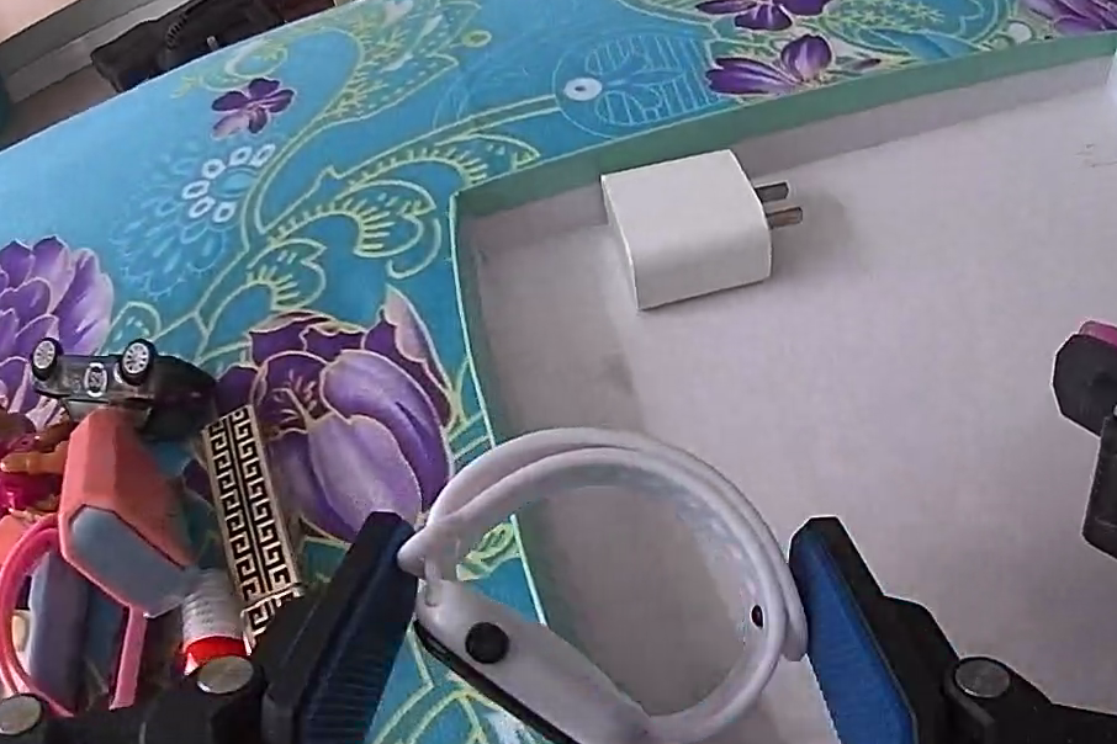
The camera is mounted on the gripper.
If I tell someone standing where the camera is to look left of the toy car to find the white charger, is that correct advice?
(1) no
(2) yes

(1)

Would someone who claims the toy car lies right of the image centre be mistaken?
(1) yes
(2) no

(1)

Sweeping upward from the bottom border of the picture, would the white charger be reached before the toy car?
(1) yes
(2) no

(2)

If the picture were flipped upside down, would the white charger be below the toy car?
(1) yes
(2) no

(1)

